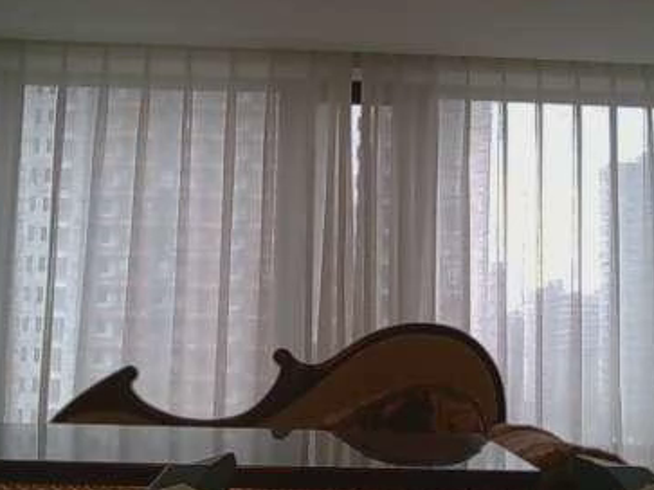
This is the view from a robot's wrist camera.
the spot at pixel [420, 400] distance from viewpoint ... 7.3 feet.
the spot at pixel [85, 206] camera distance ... 10.6 feet.
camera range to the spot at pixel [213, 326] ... 10.3 feet.
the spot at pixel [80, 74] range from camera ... 10.9 feet.
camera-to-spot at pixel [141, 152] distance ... 10.7 feet.
